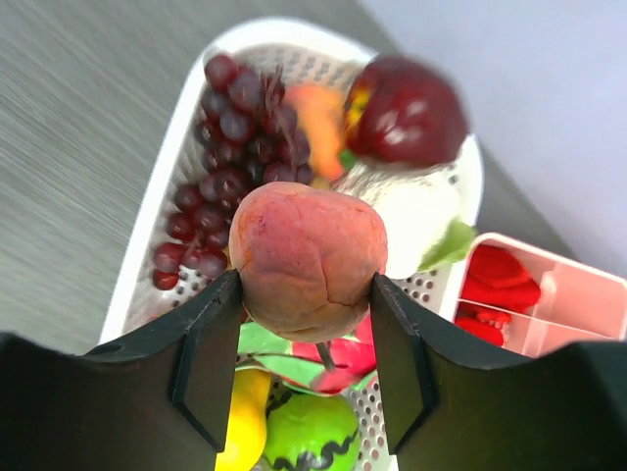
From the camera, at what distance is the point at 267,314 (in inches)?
5.39

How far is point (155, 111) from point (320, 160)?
142 mm

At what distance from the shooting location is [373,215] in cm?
14.5

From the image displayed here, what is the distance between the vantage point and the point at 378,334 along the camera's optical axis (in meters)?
0.130

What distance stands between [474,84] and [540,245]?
0.226 meters

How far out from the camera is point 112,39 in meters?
0.290

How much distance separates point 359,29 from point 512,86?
5.91 inches

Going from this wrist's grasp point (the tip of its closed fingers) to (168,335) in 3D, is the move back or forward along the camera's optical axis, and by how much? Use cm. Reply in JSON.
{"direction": "back", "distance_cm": 6.6}

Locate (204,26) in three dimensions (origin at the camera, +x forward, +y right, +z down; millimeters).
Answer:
(312, -91, -171)

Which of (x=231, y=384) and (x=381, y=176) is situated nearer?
(x=231, y=384)

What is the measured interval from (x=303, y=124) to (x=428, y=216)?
0.115m

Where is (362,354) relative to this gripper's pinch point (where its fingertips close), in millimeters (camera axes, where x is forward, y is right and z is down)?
(130, 38, 69)

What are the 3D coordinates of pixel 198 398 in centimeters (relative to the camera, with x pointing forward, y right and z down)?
(8.8, -2.7, 3.8)

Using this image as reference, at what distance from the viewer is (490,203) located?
0.436 metres

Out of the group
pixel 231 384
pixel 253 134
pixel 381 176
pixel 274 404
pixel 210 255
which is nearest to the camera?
pixel 231 384

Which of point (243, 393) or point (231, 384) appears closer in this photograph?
point (231, 384)

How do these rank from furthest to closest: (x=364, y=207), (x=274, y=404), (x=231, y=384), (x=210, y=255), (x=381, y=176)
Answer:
(x=274, y=404) → (x=381, y=176) → (x=210, y=255) → (x=364, y=207) → (x=231, y=384)

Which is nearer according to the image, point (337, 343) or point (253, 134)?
point (253, 134)

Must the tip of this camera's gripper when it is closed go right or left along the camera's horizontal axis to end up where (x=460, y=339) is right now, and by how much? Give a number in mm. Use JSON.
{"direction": "right", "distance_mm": 35}

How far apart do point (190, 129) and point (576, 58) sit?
0.930 ft

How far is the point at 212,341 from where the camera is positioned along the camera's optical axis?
0.099 metres

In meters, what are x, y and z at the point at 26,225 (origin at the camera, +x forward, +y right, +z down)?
(0.280, -0.213, -0.007)

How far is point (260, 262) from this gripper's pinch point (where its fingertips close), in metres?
0.025

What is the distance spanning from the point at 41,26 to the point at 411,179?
0.953 feet

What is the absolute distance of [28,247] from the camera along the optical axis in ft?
0.924

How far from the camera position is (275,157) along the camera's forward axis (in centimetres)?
24.5

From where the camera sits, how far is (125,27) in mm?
292
